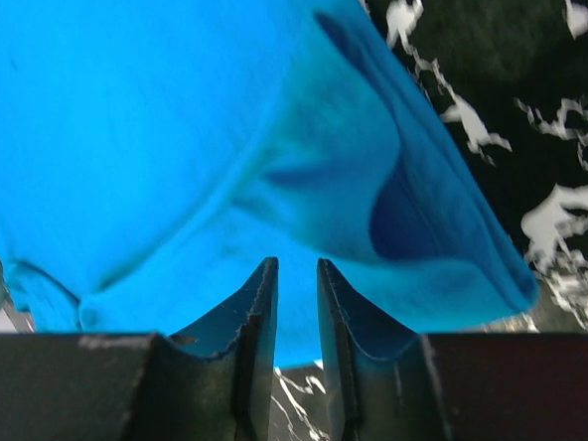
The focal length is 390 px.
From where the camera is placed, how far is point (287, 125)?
0.503ft

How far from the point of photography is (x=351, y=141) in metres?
0.139

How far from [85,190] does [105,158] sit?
53 millimetres

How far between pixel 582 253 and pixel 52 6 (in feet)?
0.965

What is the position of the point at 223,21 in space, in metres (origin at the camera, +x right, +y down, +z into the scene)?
(-0.029, -0.083, 0.160)

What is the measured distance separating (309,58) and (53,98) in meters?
0.225

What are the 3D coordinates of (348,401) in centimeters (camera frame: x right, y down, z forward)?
(1.1, 3.8, 8.1)

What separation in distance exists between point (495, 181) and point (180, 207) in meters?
0.172

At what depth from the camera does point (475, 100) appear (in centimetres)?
11.8

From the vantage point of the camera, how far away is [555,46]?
10.1 centimetres

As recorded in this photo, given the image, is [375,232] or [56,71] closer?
[375,232]

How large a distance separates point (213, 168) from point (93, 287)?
0.244 m

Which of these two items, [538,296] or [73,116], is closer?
[538,296]

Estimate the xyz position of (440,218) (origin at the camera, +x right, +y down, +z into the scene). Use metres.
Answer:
(0.050, -0.001, 0.132)

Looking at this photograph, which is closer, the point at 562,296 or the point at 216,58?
the point at 562,296

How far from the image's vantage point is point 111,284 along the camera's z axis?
341 millimetres

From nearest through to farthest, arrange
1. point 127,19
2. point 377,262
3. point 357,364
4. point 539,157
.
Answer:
point 357,364 → point 539,157 → point 377,262 → point 127,19

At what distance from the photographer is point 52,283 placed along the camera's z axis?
1.442 feet

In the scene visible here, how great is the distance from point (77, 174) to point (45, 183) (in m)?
0.070

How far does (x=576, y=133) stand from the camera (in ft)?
0.346

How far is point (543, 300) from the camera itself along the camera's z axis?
0.128 metres

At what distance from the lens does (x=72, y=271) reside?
391mm

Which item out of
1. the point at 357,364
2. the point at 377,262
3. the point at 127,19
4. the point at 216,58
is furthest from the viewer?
the point at 127,19
